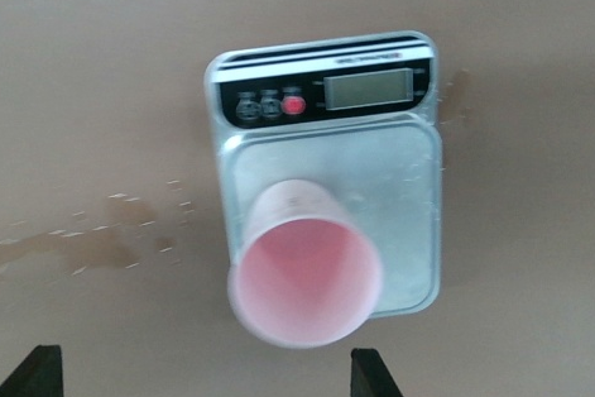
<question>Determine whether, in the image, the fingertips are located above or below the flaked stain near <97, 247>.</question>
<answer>Below.</answer>
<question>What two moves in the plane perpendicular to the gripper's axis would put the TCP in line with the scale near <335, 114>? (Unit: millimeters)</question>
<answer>Right by 72 millimeters, then up by 87 millimeters.</answer>
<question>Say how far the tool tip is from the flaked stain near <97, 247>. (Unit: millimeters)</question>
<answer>Approx. 227 millimeters.</answer>
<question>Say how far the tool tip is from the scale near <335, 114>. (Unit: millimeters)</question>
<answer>Approx. 200 millimeters.</answer>
